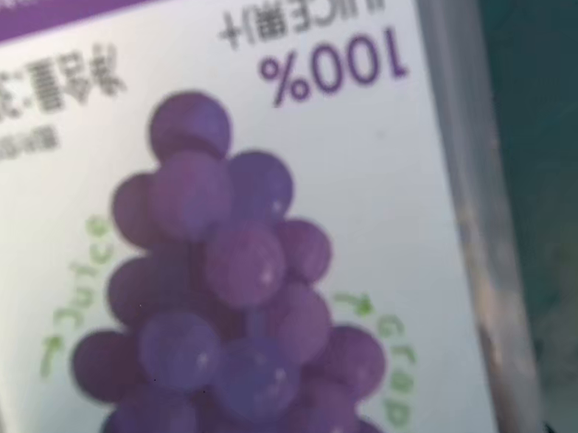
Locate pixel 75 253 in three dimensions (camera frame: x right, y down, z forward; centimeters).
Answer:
(-2.3, 0.3, 5.6)

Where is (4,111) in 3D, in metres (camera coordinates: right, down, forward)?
(-0.031, -0.011, 0.054)

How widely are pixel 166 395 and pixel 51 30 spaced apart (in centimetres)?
3.9

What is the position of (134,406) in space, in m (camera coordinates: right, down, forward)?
(-0.017, 0.019, 0.058)

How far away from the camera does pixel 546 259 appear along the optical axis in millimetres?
89

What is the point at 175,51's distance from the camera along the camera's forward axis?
0.051 m

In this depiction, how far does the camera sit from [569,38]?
0.246ft

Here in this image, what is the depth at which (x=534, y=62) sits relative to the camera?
7.7 cm

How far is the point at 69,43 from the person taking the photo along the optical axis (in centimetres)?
5.2

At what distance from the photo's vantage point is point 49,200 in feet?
0.180

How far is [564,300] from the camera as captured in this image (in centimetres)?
9.1

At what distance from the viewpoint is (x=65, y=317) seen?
0.057 m

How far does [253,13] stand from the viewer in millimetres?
50
